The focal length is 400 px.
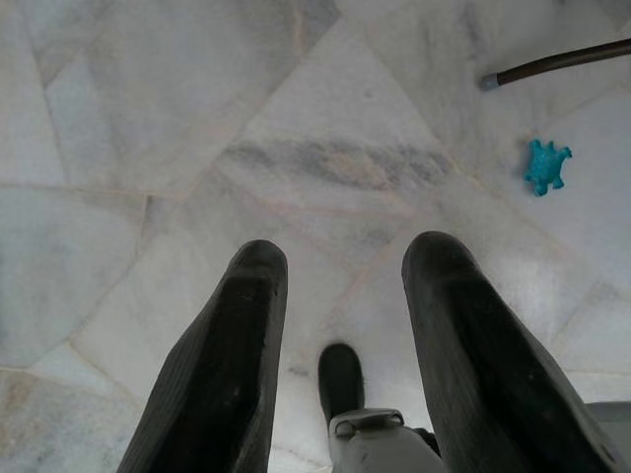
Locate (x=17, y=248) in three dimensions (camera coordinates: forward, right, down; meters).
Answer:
(0.684, -0.522, 0.016)

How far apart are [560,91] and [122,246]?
2.618 feet

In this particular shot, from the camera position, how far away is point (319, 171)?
0.683 meters

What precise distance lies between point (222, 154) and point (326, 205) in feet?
0.662

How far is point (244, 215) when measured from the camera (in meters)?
0.679

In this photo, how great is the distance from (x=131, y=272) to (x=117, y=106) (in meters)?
0.296

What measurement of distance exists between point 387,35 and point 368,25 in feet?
0.133

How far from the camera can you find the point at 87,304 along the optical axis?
67.2 cm

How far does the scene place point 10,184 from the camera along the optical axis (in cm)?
69.6

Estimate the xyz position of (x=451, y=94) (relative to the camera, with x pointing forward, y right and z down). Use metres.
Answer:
(0.689, 0.226, -0.251)

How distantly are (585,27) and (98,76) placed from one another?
0.871m

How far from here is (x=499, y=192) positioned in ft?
2.206

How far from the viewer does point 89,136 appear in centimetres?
70.1

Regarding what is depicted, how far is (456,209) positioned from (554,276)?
7.71 inches

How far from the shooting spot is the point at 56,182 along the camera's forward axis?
694 mm

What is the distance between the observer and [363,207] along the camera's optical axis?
675 millimetres

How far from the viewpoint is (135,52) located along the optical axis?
71.4cm

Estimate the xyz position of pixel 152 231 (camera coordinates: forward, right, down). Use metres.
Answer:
(0.681, -0.286, -0.014)
